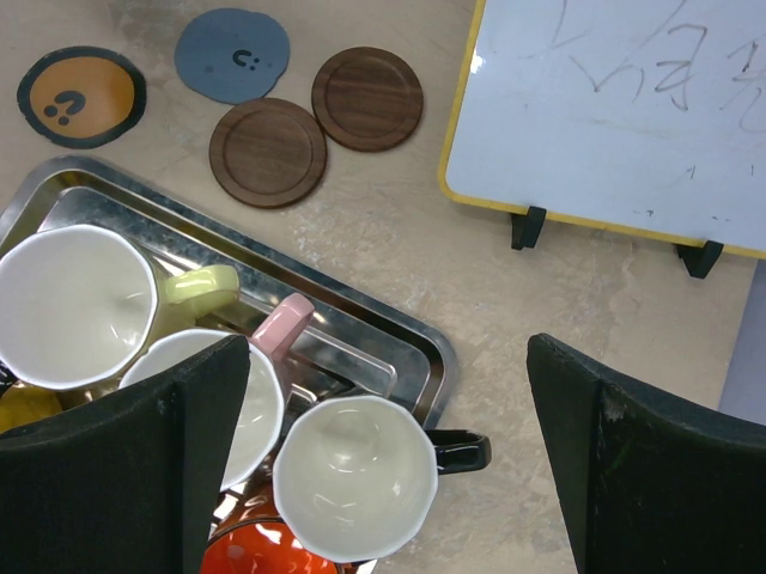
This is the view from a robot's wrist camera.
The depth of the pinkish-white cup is 0.244 m.
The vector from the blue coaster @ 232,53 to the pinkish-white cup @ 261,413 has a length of 0.294 m.
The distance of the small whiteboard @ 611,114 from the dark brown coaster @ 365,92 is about 0.187 m.
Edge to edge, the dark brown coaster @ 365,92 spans 0.089 m.
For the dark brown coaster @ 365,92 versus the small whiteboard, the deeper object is the dark brown coaster.
